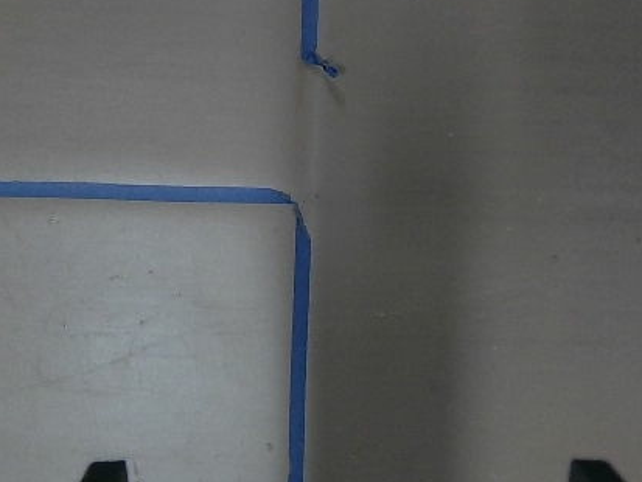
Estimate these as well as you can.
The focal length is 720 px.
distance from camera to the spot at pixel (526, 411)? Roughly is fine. 0.48 metres
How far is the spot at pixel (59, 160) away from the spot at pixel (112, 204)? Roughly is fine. 0.04 metres
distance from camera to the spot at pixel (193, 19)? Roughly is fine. 0.44 metres
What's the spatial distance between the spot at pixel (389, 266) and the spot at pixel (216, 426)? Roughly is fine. 0.15 metres
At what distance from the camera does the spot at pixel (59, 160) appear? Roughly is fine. 0.45 metres
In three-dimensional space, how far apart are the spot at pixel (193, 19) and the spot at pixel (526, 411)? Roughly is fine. 0.33 metres
